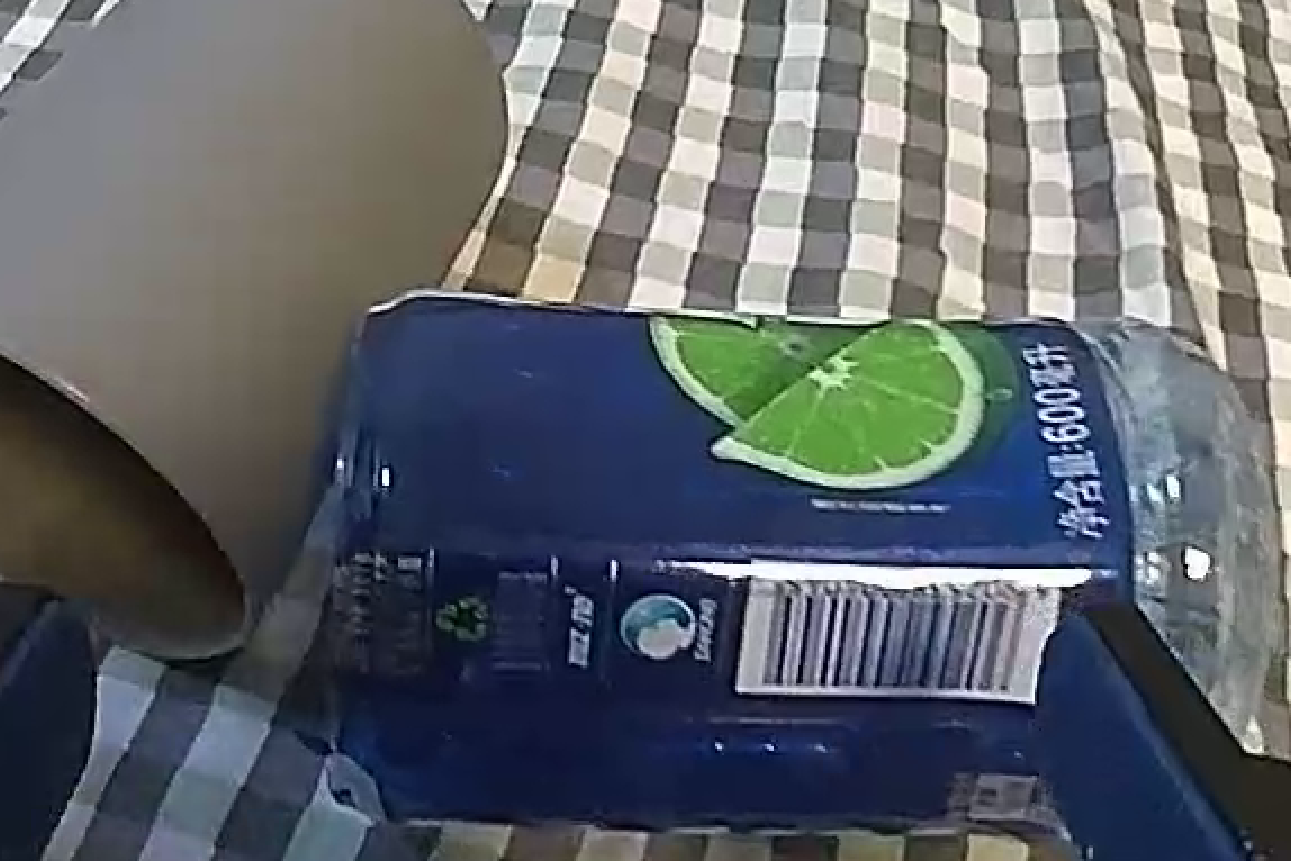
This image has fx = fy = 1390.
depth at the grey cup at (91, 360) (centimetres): 15.1
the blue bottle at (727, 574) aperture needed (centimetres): 6.0
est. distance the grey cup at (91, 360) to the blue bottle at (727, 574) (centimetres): 7.5
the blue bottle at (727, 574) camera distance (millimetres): 142
